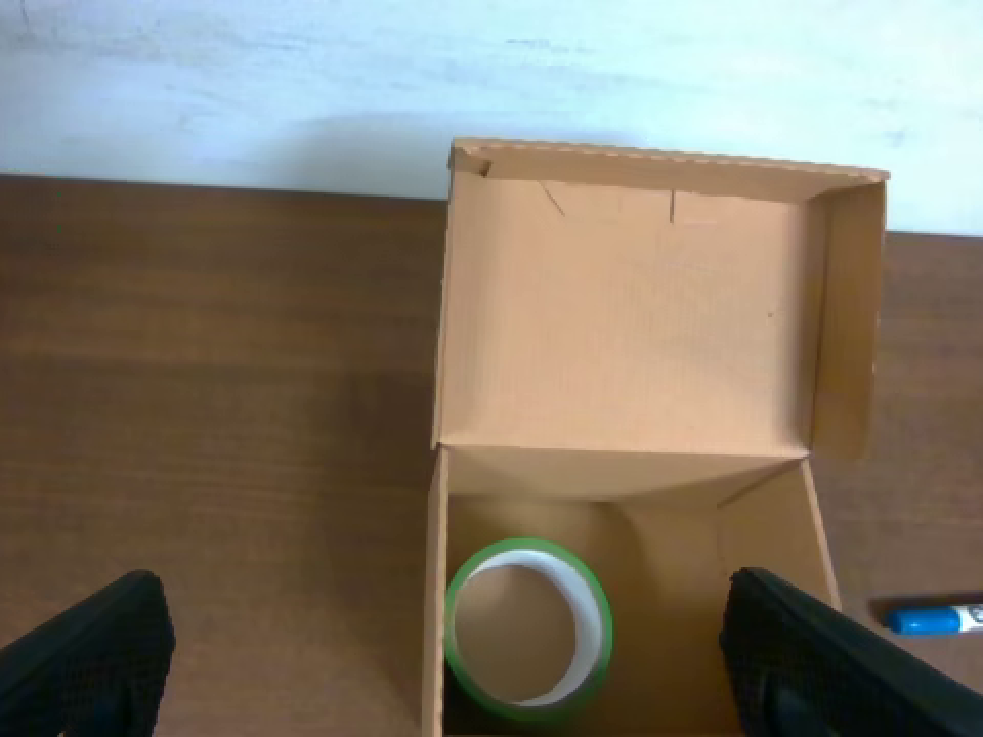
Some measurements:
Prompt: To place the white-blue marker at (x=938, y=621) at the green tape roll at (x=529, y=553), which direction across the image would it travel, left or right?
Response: left

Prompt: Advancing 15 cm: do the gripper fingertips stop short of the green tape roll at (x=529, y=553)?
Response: yes

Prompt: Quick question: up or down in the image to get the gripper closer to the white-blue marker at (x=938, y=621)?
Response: down

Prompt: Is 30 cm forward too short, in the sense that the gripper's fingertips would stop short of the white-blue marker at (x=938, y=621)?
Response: no

